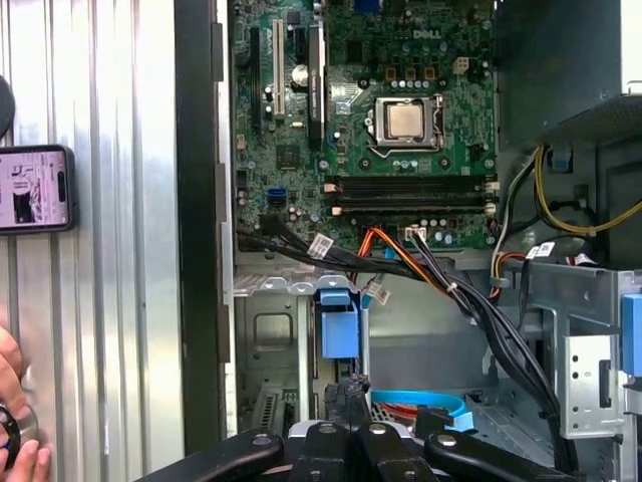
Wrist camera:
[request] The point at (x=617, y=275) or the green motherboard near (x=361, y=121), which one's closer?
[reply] The point at (x=617, y=275).
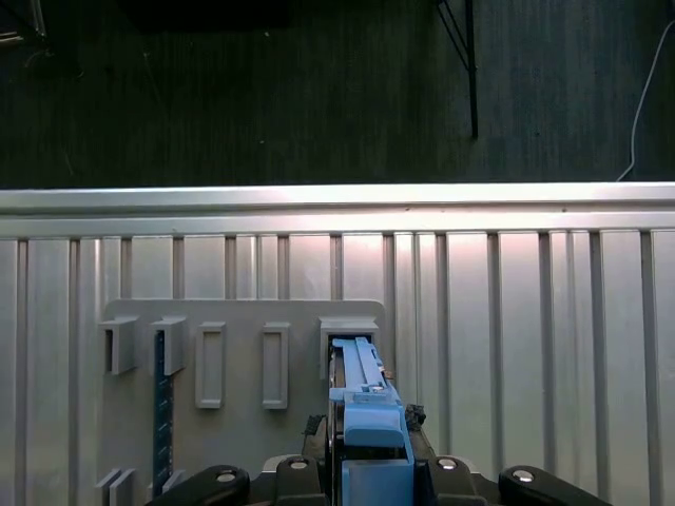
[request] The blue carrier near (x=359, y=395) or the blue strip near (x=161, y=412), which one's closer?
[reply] The blue carrier.
